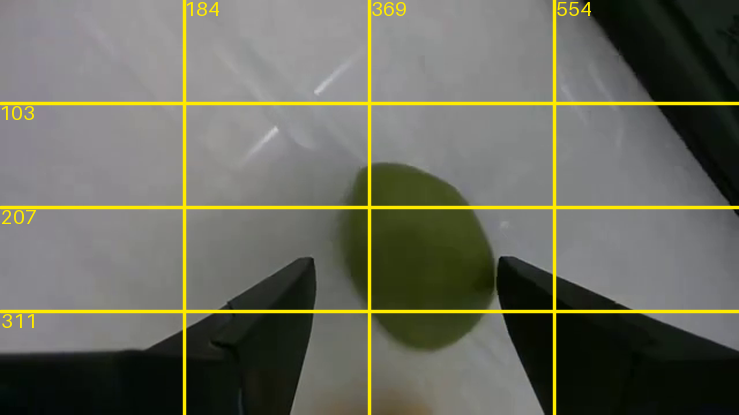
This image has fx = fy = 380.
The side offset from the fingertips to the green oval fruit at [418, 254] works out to 3 mm right.
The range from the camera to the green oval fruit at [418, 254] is 112 mm.
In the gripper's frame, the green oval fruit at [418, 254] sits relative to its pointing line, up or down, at 4 mm up.
